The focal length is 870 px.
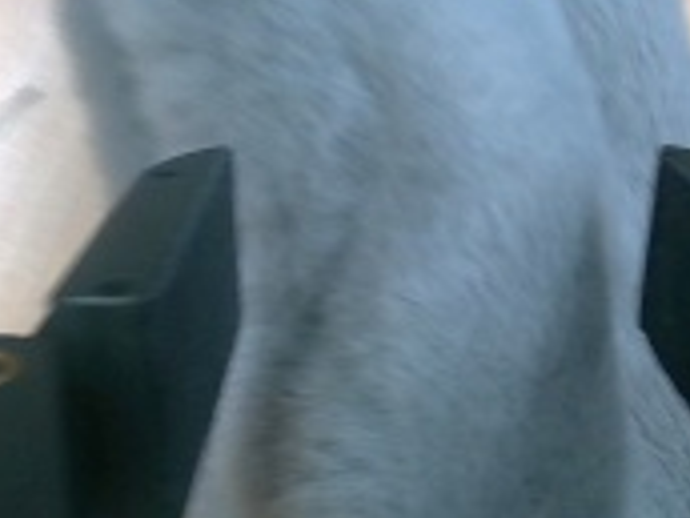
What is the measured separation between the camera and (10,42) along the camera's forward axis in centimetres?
18.5

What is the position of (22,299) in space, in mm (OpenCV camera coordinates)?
(-61, 7, 167)

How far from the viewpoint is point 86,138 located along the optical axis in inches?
7.09

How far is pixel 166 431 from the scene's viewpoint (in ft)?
0.256

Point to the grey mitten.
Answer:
[419, 154]

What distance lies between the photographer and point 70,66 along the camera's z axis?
0.185m

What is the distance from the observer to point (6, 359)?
0.075 m

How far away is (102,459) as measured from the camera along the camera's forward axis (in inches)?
3.10

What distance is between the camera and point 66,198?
175mm

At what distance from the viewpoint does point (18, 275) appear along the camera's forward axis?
0.553 feet

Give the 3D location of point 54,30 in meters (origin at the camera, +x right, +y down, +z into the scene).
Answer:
(-0.062, -0.049, 0.188)
